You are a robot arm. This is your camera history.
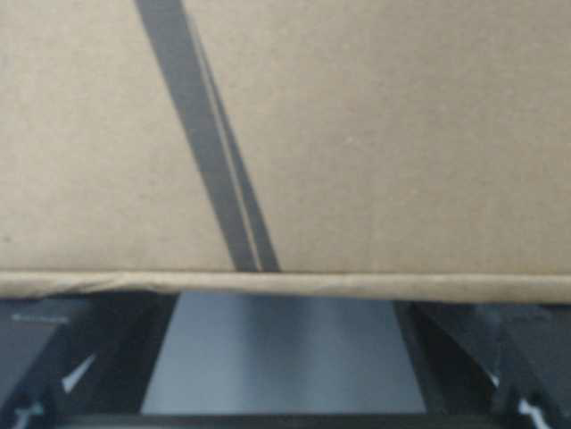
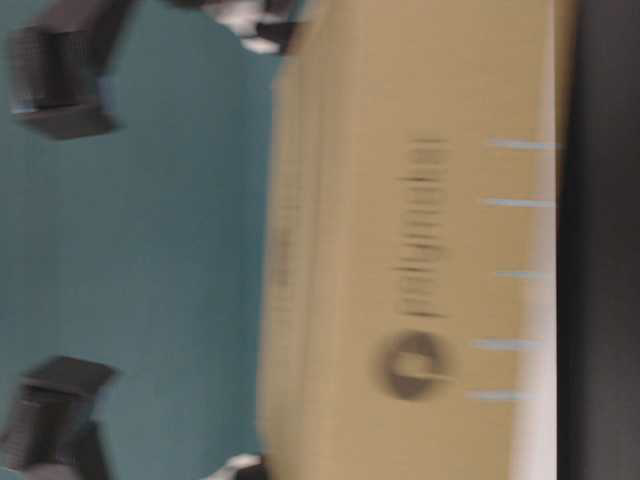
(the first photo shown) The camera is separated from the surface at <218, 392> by 27.7 centimetres.
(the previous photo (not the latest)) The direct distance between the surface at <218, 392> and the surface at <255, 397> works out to 1.8 centimetres.
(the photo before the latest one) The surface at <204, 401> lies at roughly 27.7 centimetres from the camera.
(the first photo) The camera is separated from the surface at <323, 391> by 27.8 centimetres.
